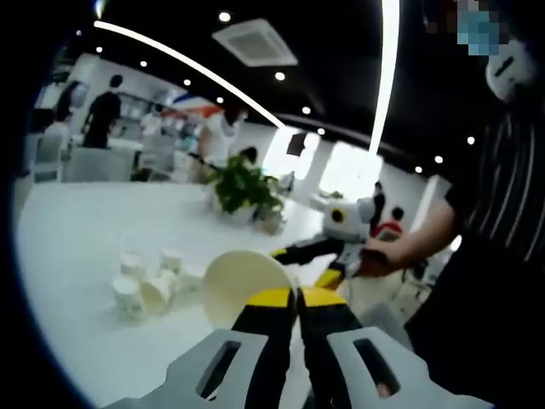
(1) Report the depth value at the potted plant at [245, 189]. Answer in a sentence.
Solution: Relative to the camera, the potted plant at [245, 189] sits at a depth of 0.76 m.
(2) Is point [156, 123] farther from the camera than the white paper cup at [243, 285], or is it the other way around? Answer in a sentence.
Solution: Comparing point [156, 123] with the white paper cup at [243, 285], the object at greater depth is point [156, 123].
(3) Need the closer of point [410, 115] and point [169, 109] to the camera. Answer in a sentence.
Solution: Between point [410, 115] and point [169, 109], the one closer to the camera is point [410, 115].
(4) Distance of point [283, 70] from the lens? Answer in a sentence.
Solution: Point [283, 70] has a depth from the camera of 2.60 m.
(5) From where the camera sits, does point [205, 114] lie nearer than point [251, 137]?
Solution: yes
